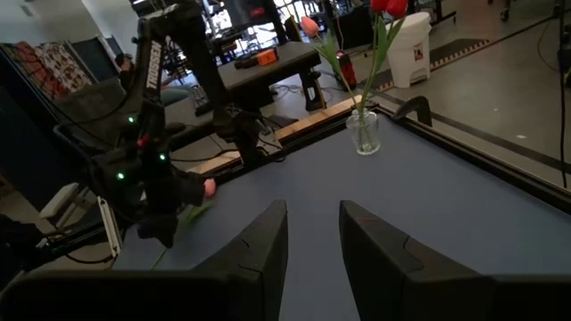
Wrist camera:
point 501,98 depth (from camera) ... 223 cm.
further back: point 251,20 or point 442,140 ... Point 251,20.
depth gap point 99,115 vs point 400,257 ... 141 cm.
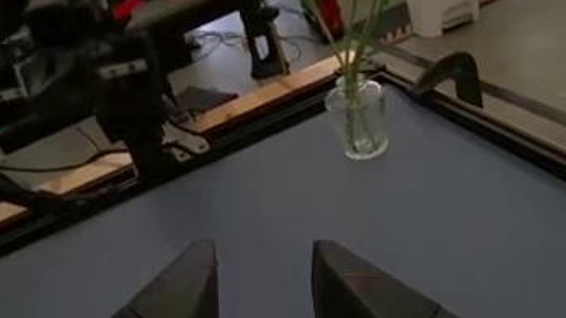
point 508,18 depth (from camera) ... 305 cm.
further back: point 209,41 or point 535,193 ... Point 209,41.
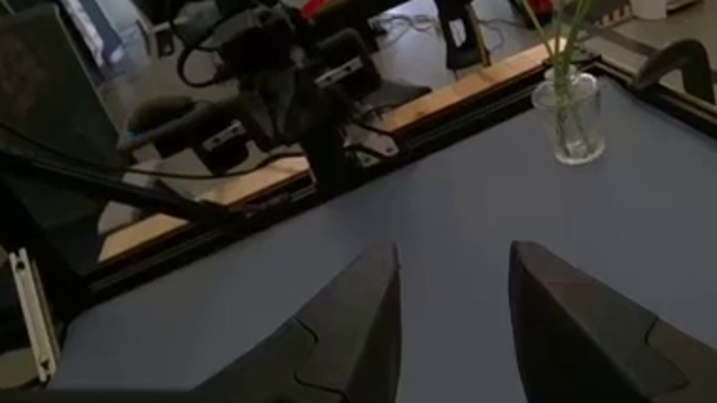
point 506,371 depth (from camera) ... 46 cm.
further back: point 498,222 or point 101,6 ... Point 101,6.
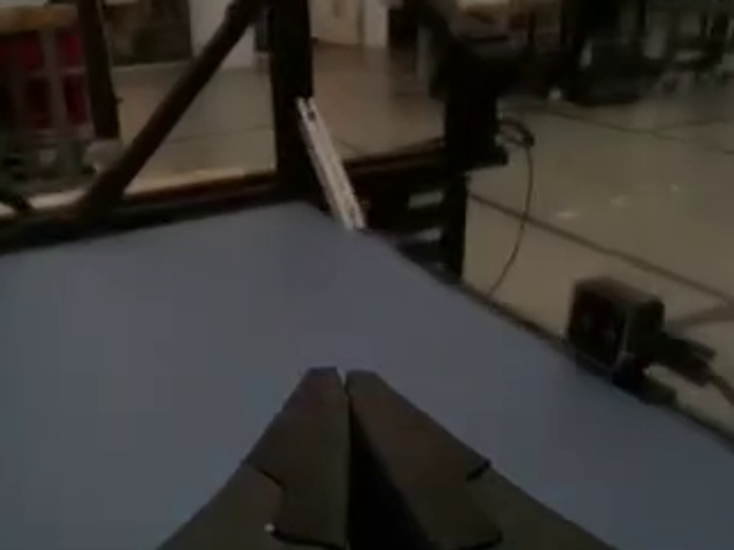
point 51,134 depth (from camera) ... 322 cm.
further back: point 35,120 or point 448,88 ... Point 35,120.
